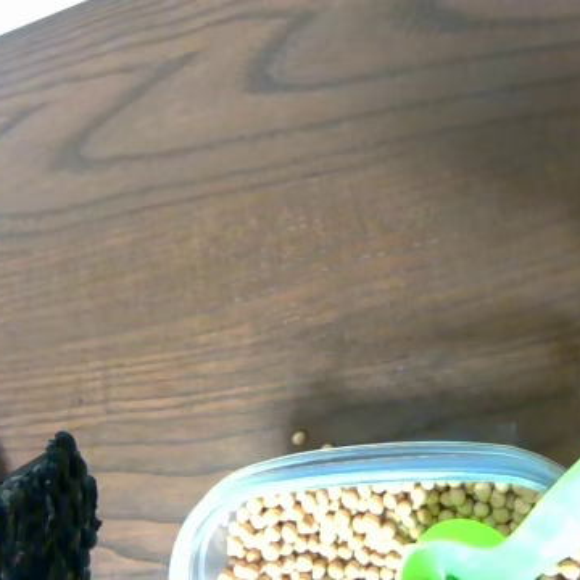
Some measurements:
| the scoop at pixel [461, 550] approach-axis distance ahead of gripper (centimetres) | 5.0 |
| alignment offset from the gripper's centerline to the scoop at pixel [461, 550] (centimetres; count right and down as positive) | [4.3, 8.1] |
